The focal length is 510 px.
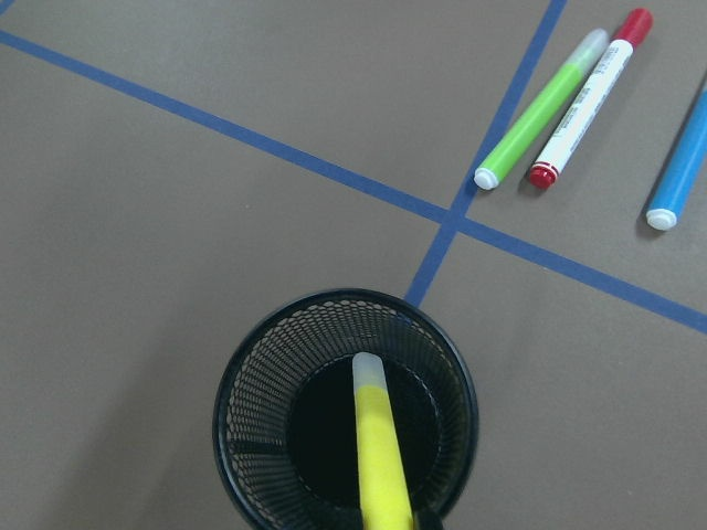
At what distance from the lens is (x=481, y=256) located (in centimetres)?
29.1

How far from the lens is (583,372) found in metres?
0.263

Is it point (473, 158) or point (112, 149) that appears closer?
point (473, 158)

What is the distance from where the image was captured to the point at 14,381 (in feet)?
0.960

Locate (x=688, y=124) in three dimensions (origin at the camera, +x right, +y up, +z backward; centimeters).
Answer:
(19.7, 8.4, -30.0)

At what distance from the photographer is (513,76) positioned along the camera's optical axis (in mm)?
333

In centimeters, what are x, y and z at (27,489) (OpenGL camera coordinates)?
(-17.3, -11.8, -27.0)

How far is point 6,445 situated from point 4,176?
0.587 ft

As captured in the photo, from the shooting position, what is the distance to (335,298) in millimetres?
217

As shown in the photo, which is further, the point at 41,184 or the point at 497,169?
the point at 41,184

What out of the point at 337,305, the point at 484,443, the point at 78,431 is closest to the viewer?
the point at 337,305

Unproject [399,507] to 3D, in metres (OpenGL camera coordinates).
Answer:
(0.014, -0.074, -0.158)

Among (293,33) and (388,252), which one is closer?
(388,252)

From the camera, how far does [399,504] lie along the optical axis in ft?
0.523

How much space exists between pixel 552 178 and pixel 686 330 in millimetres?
106

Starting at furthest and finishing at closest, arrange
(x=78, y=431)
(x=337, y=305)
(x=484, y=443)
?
1. (x=78, y=431)
2. (x=484, y=443)
3. (x=337, y=305)

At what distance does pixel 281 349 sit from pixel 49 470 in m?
0.153

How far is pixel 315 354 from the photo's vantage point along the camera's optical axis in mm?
256

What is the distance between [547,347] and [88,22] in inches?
15.74

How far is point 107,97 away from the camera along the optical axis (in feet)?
1.186

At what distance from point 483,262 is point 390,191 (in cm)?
7.0

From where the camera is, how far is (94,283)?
1.017ft

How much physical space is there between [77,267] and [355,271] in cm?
17.1
